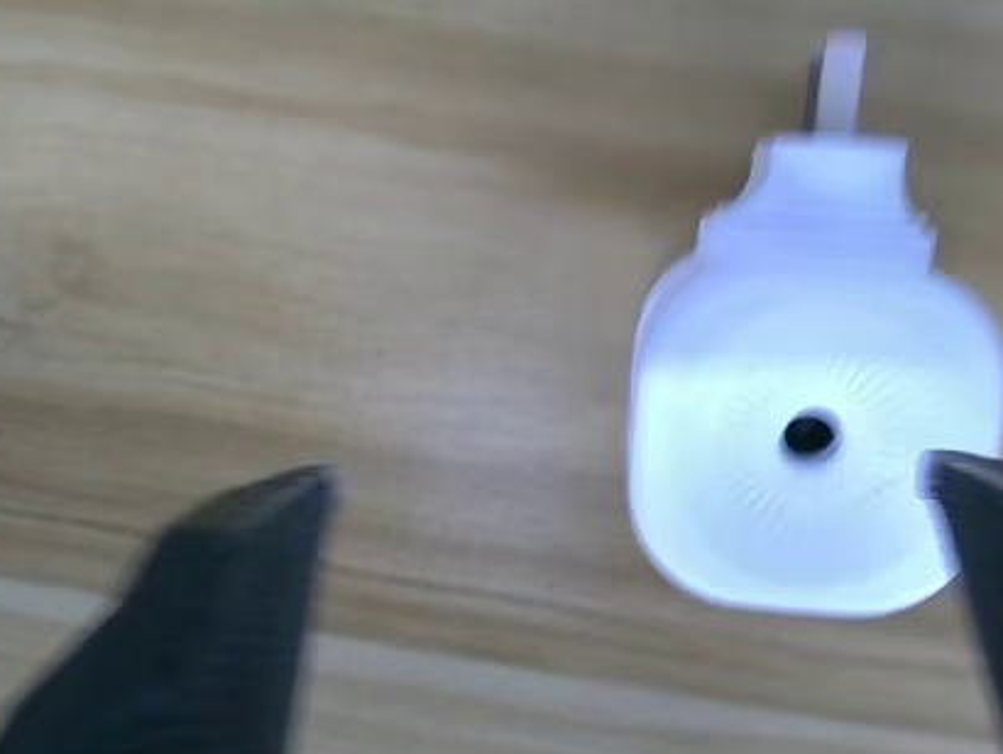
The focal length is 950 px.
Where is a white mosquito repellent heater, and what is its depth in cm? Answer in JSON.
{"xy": [810, 356], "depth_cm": 13.2}
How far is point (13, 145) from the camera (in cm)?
18.2
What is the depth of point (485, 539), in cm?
19.8
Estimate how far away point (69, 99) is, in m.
0.178
